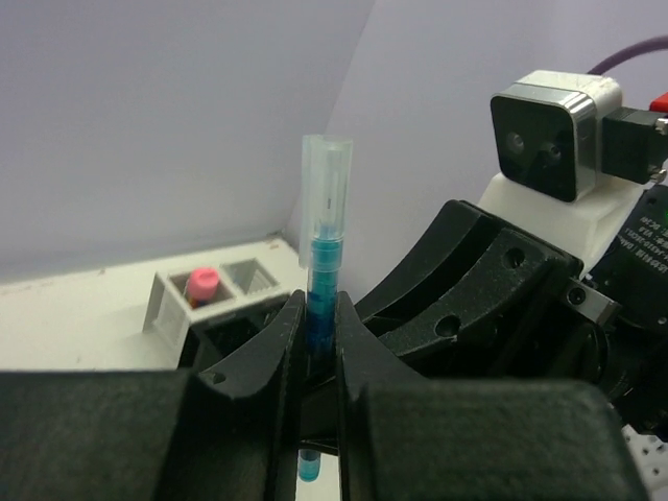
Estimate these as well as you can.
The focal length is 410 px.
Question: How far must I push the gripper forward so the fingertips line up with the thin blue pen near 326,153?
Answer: 1.1 cm.

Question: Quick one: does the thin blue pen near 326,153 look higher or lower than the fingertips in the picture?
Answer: Higher.

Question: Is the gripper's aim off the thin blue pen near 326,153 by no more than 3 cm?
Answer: No.

